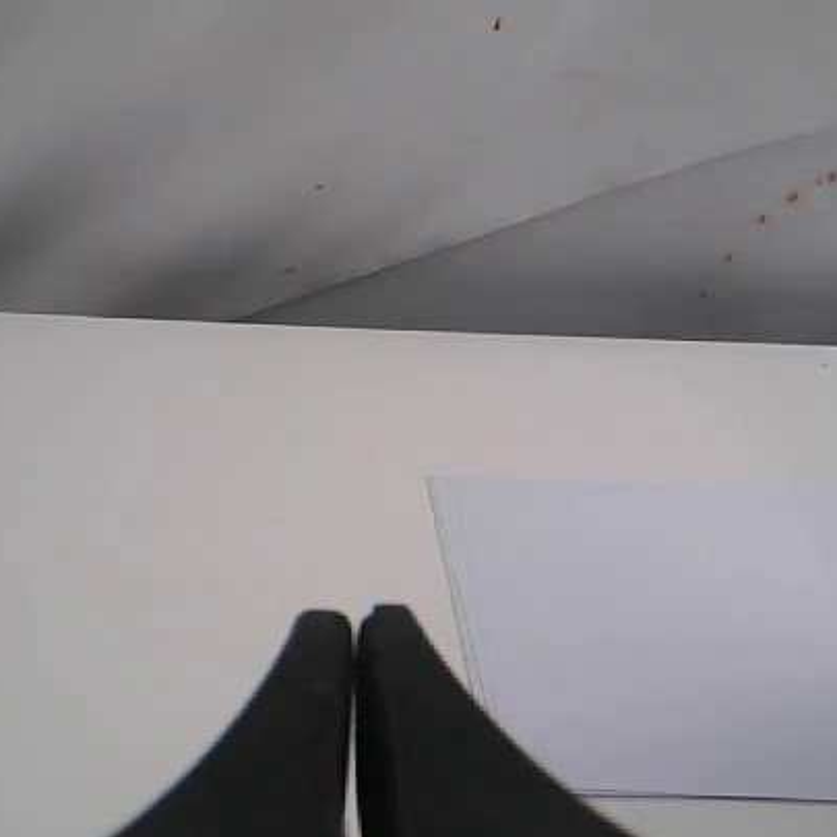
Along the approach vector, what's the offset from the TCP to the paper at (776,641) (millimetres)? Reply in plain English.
The paper at (776,641) lies ahead of the gripper tips, along the gripper axis, by 287 mm.
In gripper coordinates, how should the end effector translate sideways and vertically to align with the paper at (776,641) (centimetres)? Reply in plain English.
To center the paper at (776,641) on the tool axis, the gripper moves 18.4 cm right and 16.2 cm down.
